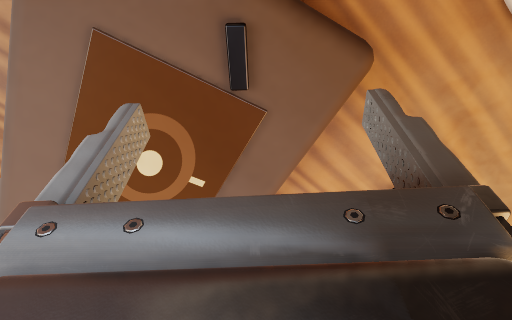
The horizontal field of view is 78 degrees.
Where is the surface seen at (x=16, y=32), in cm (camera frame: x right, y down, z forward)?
(-17.4, -9.3, 23.1)

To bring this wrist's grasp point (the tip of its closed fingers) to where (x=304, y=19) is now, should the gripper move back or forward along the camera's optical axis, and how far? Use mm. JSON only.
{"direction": "forward", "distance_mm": 64}

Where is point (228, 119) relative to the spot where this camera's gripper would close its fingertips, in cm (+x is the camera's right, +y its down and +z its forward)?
(-2.2, -1.1, 10.6)

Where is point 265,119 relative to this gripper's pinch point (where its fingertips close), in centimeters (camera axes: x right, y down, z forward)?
(0.9, -1.1, 11.0)

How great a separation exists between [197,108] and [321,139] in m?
0.133

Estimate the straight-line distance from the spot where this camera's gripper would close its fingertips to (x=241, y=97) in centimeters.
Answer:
10.2

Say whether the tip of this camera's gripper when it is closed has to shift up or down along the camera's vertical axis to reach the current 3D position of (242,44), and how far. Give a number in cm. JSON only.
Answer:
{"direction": "up", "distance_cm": 5.9}

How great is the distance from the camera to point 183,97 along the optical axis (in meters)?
0.257

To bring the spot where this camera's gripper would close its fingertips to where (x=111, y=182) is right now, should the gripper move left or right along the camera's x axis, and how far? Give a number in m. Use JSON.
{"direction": "left", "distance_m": 0.056}

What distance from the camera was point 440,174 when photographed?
0.099m

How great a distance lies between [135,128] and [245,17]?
12.3 cm

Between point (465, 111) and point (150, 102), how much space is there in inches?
11.46

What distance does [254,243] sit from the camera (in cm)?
6.7

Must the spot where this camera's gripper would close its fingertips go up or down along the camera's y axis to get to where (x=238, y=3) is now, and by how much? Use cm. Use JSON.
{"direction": "up", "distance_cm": 8.4}

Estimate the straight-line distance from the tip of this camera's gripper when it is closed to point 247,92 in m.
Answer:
0.100

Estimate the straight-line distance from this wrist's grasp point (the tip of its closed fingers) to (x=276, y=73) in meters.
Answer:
0.098

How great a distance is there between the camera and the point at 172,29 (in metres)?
0.228

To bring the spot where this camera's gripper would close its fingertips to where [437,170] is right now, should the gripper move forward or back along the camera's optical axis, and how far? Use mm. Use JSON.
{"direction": "back", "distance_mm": 62}

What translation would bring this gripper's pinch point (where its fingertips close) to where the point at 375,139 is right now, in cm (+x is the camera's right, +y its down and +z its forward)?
(5.6, 1.4, -1.7)

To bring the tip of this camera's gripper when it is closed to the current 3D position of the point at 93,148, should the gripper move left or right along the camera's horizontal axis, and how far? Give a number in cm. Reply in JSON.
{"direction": "left", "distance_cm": 6.2}
